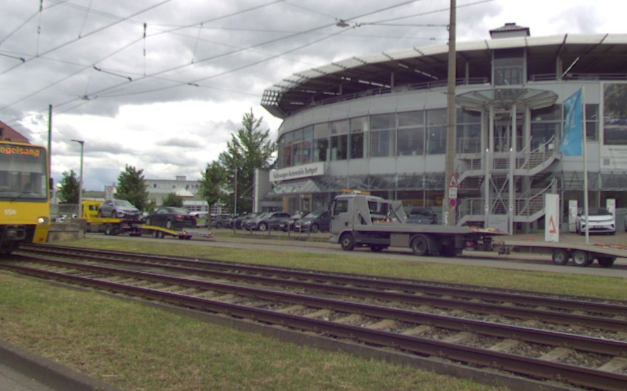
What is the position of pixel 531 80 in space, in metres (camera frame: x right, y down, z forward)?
(17.70, -9.09, 50.38)

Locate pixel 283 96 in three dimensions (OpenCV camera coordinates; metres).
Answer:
(-2.79, -8.97, 58.97)

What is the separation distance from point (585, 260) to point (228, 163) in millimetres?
59791

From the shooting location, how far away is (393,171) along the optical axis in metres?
45.6

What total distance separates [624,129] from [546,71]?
9.50m

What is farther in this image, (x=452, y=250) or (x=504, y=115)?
(x=504, y=115)

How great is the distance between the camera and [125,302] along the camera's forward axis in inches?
453

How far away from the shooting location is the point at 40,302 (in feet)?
33.9

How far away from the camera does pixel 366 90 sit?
55.5 m

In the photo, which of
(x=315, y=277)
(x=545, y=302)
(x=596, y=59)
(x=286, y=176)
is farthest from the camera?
(x=286, y=176)

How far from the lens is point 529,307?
10728 mm

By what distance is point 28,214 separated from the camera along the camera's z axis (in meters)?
20.2

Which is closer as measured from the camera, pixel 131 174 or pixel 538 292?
pixel 538 292

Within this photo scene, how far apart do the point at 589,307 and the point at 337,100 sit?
51638 millimetres

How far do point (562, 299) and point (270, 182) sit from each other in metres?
60.3

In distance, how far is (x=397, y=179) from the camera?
4536cm

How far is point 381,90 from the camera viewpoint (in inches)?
2184

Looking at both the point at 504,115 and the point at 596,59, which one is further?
the point at 596,59

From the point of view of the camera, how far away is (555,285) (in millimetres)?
12351

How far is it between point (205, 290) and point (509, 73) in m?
41.4

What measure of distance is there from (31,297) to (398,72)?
4090 cm

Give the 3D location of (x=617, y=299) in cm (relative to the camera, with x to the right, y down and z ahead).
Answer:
(527, 175, 1069)

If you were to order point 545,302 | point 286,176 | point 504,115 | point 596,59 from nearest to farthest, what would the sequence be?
point 545,302
point 504,115
point 596,59
point 286,176
